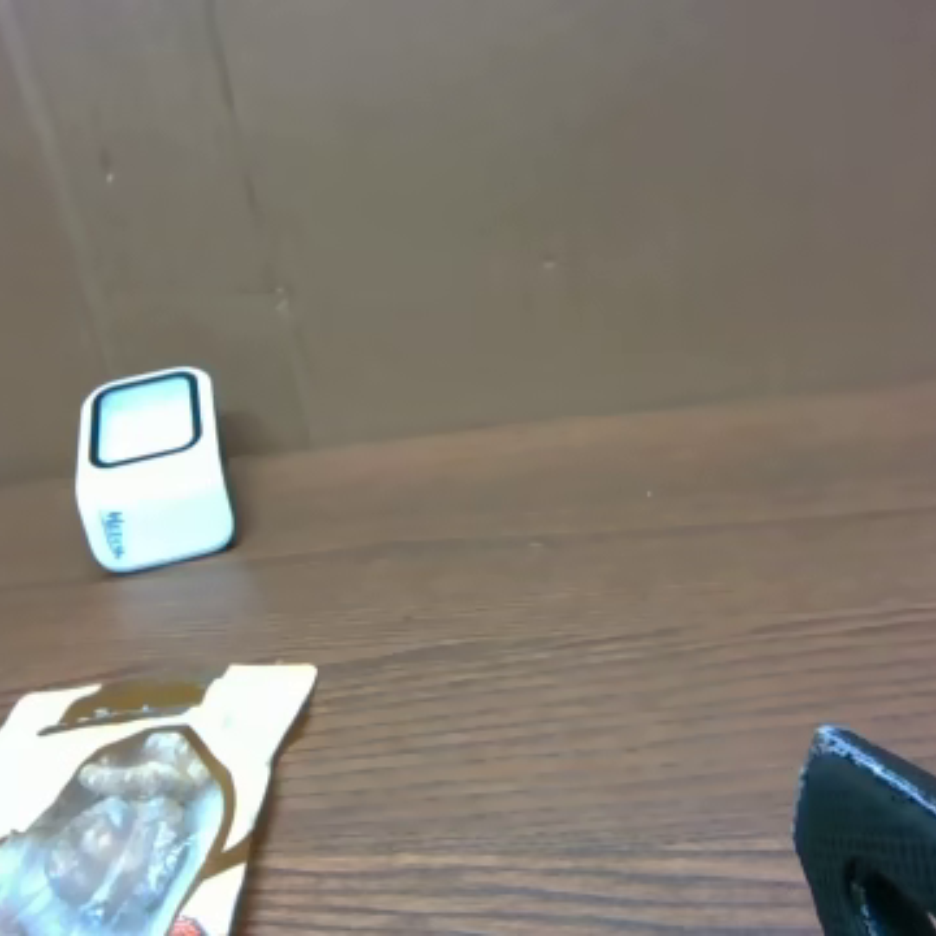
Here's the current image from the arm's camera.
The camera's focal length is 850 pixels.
Is the scanner wider than 2 in in width? Answer in JSON.

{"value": true}

quick one: in the image, would the pouch go down or up to get to the scanner? Answer in JSON.

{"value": "up"}

Depth from the camera, the pouch as reference: is the scanner farther or closer? Answer in JSON.

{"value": "farther"}

